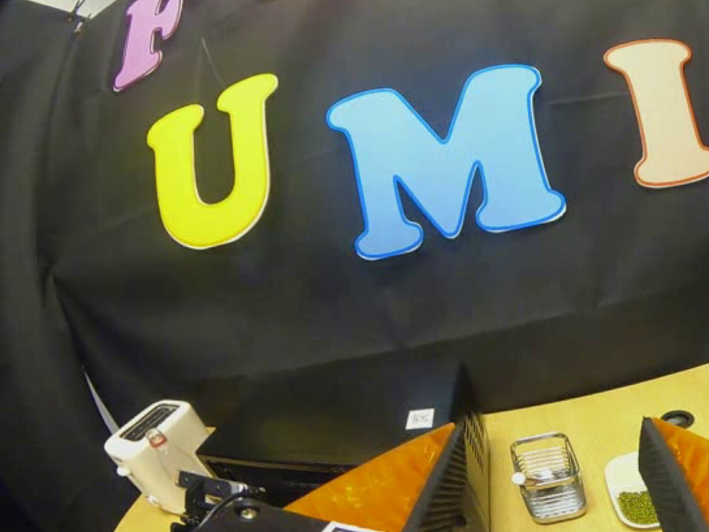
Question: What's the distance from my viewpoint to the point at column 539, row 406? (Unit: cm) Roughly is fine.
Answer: 64 cm.

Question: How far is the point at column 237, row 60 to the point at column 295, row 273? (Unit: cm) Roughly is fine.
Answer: 45 cm.

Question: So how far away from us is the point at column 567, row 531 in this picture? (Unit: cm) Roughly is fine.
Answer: 35 cm.

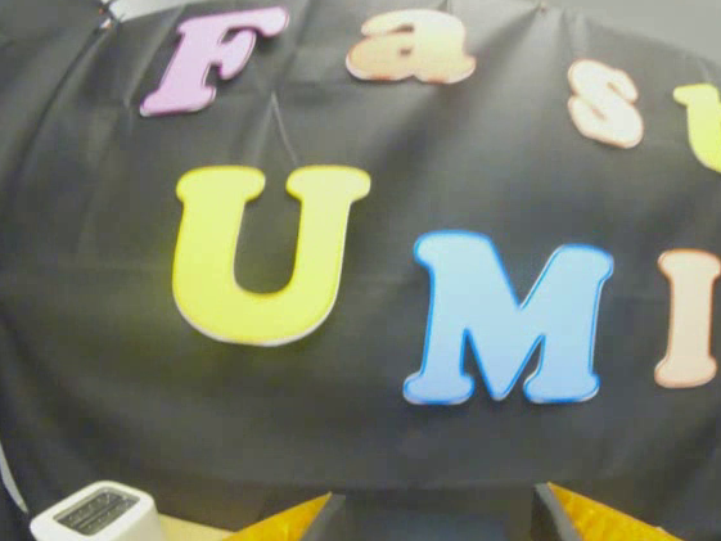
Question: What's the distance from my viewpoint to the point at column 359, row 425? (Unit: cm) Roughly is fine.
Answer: 54 cm.

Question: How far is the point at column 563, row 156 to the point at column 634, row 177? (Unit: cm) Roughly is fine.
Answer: 13 cm.

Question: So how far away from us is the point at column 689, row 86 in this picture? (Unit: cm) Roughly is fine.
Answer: 49 cm.

